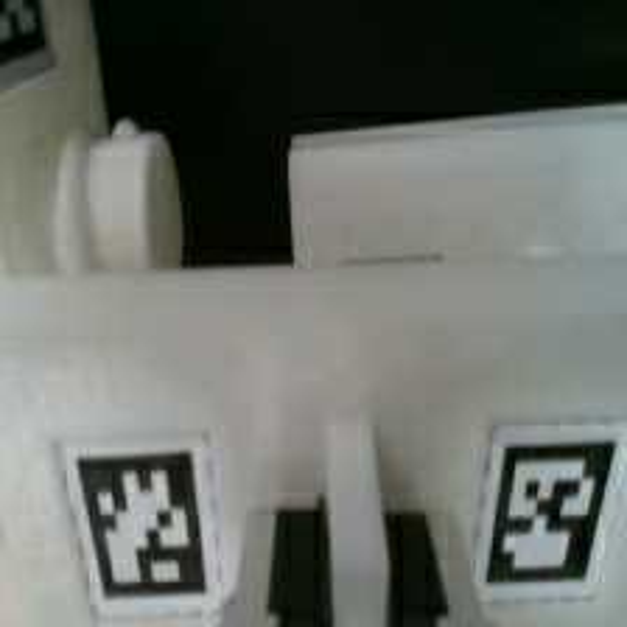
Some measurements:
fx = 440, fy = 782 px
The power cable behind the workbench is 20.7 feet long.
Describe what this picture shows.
A gripper with dark pads closes around a thin white upright piece on a white surface with printed markers, with a round white knob and a white box-like piece behind it against a dark background.

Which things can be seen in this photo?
There is a large white panel with black-and-white square-patterned markers, a white round knob, a white box-like piece, a thin white upright piece and dark gripper pads.

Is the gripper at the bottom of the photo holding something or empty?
Holding something

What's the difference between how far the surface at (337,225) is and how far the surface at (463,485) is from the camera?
Around 3.6 centimetres.

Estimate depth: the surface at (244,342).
Around 6.9 centimetres.

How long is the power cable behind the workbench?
The power cable behind the workbench is 20.7 feet long.

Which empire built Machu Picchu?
The Inca Empire

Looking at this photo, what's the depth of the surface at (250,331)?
Around 6.9 centimetres.

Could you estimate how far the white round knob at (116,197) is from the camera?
Around 8.9 centimetres.

